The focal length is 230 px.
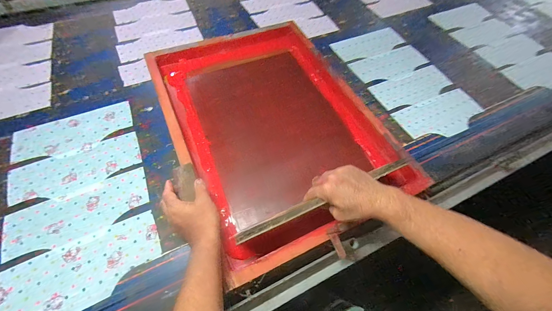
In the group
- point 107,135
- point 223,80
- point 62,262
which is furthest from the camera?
point 223,80

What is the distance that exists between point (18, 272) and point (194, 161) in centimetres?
39.4

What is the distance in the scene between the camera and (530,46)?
0.943m

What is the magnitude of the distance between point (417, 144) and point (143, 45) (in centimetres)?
97.4

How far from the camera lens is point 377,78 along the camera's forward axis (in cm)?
79.5

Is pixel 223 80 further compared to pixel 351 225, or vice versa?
pixel 223 80

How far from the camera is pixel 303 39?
814mm

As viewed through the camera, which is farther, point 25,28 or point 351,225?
point 25,28

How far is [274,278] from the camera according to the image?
1.559ft

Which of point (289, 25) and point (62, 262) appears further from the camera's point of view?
point (289, 25)

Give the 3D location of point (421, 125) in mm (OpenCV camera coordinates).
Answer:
(437, -89, 698)

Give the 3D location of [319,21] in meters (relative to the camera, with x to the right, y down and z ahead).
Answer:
(0.178, -0.548, 0.953)

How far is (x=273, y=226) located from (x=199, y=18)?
3.033ft

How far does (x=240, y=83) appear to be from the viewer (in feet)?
2.404

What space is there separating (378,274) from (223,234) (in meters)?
0.565

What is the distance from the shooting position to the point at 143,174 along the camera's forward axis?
576 mm

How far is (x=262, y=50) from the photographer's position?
85.0 cm

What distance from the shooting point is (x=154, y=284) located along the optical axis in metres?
0.470

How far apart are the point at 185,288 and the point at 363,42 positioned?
918 millimetres

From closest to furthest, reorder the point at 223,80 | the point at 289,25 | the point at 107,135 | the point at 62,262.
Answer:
1. the point at 62,262
2. the point at 107,135
3. the point at 223,80
4. the point at 289,25

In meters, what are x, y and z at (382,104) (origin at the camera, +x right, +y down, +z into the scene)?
(0.337, -0.160, 0.733)

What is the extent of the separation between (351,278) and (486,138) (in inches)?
23.25

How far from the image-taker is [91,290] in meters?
0.450
